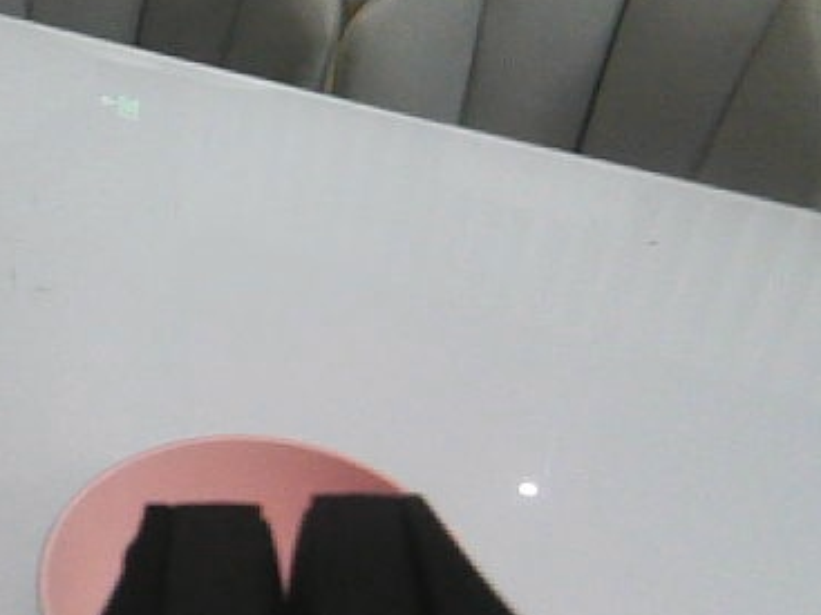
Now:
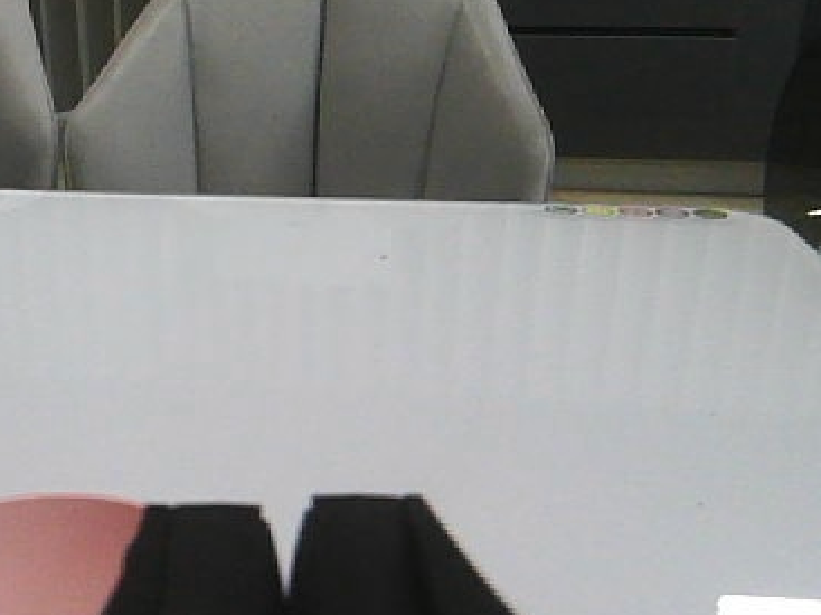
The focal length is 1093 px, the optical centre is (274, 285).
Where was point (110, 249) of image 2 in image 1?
[373, 170]
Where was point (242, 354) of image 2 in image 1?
[488, 318]
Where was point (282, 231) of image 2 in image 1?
[550, 188]
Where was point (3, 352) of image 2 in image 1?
[257, 259]
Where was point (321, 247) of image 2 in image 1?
[587, 215]
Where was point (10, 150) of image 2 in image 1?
[288, 37]
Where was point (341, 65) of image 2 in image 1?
[647, 11]
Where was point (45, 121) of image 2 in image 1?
[329, 15]
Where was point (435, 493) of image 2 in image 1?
[665, 522]
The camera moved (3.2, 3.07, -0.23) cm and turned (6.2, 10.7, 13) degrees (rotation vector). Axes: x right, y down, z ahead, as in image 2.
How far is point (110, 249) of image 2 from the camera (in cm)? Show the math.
Match in image 1: (373, 170)
Lens distortion: small
With the camera's turn undone = (373, 170) rotated by (-6.2, -10.7, -13) degrees = (155, 292)
Disparity in x = 155 - 110 = 45 px
Pixels from centre = 155 - 274 = -119 px
Depth = (focal length × move right - pixels from centre × move ahead) / disparity = (1093 × 3.2 - (-119) × (-0.23)) / 45 = (3497.6 - 27.37) / 45 = 3470.23 / 45 = 77.1 cm
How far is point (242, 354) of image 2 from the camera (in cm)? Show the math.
Match in image 1: (488, 318)
Lens distortion: small
With the camera's turn undone = (488, 318) rotated by (-6.2, -10.7, -13) degrees = (299, 409)
Disparity in x = 299 - 242 = 57 px
Pixels from centre = 299 - 274 = 25 px
Depth = (focal length × move right - pixels from centre × move ahead) / disparity = (1093 × 3.2 - 25 × (-0.23)) / 57 = (3497.6 - (-5.75)) / 57 = 3503.35 / 57 = 61.5 cm
